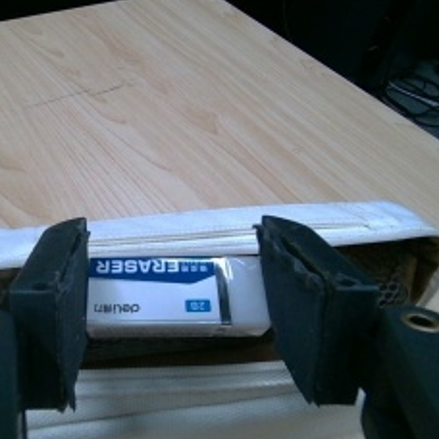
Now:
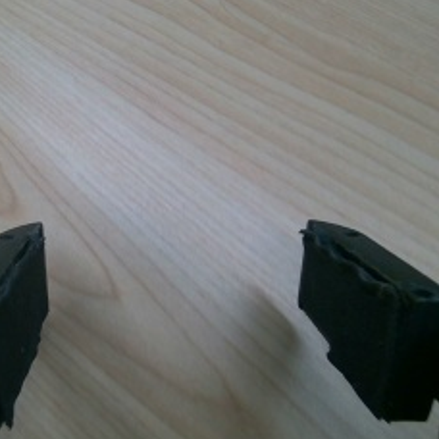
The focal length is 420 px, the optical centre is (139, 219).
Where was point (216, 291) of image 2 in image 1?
out of view
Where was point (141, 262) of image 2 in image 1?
out of view
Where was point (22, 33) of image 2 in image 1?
out of view
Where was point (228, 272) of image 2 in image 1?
out of view
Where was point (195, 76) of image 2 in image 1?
out of view
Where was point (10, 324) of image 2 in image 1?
on the gripper
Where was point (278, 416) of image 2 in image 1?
out of view
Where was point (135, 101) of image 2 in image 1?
out of view
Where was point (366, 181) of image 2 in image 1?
out of view
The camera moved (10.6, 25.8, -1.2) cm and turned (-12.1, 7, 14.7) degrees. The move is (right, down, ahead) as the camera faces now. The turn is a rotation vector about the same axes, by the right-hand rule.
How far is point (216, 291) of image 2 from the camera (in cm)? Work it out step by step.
Same point in image 1: out of view, so can't triangulate
Depth by eye ≈ 11.6 cm
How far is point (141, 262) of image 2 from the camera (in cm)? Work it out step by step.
Same point in image 1: out of view, so can't triangulate
Depth by eye ≈ 11.9 cm
